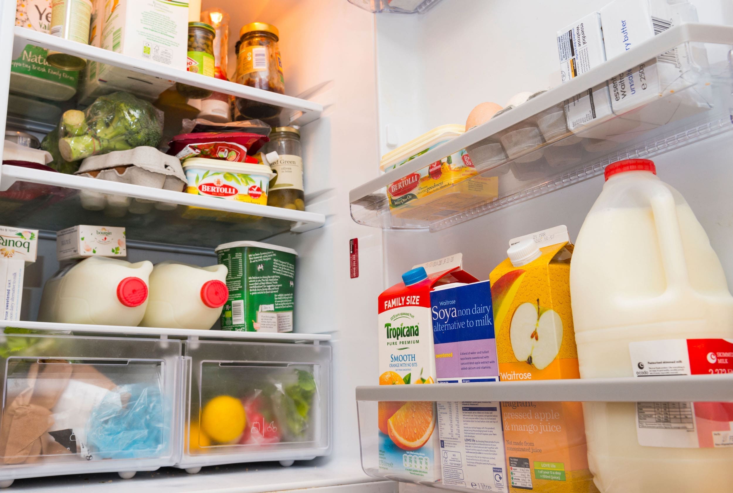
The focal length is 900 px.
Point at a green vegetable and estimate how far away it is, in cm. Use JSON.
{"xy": [110, 127], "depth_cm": 136.9}
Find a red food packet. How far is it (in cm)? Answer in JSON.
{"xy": [216, 145], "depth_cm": 143.4}
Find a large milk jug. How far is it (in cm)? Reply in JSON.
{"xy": [97, 293], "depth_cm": 128.3}
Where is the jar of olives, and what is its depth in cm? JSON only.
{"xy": [259, 67], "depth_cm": 152.4}
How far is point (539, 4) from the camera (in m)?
1.252
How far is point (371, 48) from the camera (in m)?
1.438
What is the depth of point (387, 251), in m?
1.352
